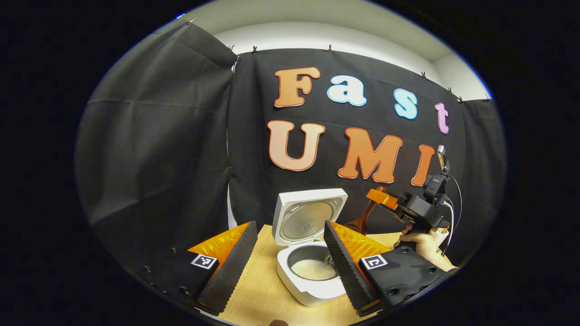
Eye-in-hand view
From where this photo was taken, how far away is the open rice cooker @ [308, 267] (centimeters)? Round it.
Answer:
42 centimeters
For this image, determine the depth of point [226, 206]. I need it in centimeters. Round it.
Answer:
95 centimeters
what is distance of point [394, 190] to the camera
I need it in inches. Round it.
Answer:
28 inches
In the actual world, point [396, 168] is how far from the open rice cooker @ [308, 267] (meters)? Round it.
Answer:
0.77 meters
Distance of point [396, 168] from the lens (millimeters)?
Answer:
700 millimeters
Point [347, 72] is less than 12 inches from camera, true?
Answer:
Nope
